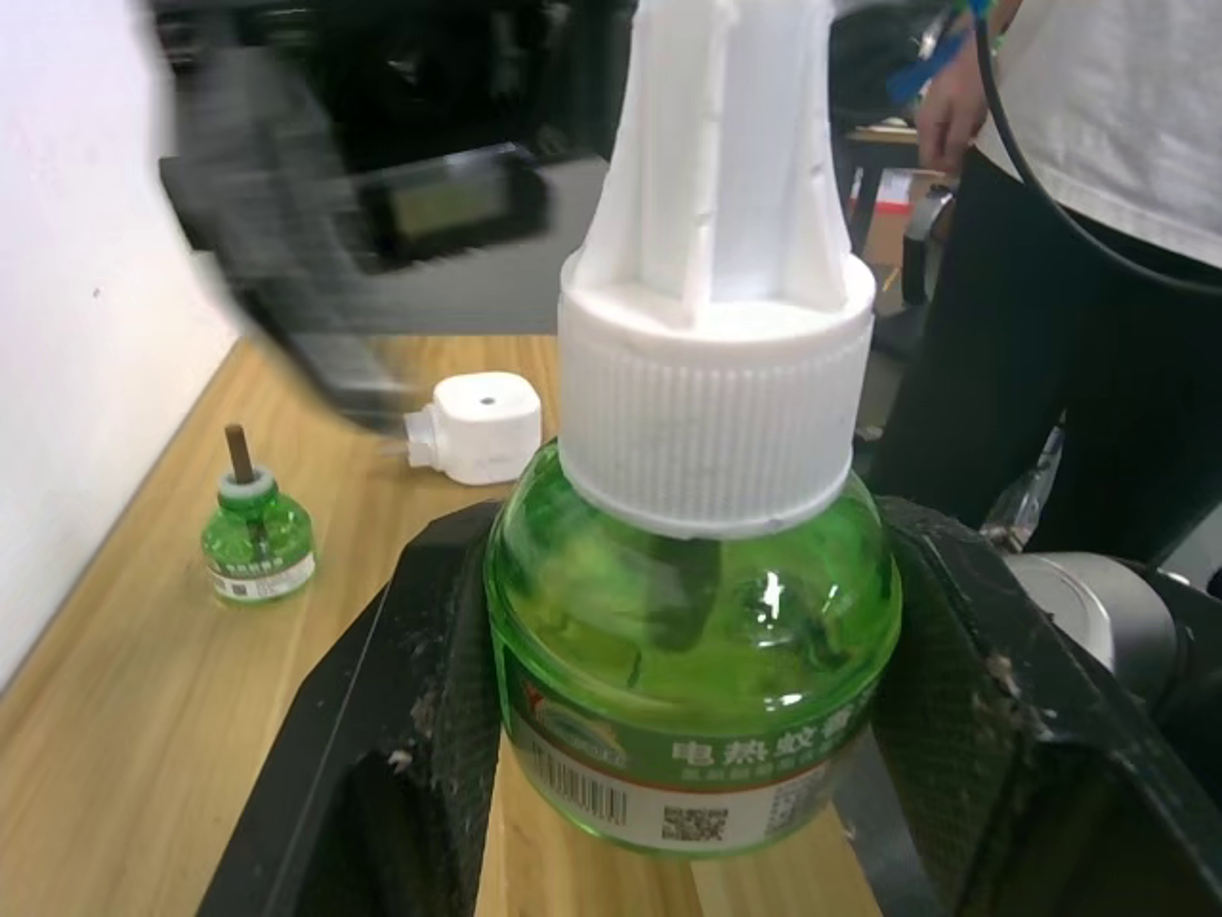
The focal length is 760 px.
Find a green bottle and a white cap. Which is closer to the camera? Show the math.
Green bottle: pixel (256, 539), depth ≈ 33.2 cm
White cap: pixel (718, 297), depth ≈ 5.9 cm
Comparison: 5.9 < 33.2
Closer: white cap
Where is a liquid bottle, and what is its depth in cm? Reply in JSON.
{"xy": [694, 583], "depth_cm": 6.4}
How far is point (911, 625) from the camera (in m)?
0.073
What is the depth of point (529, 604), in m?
0.069
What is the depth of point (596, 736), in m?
0.067
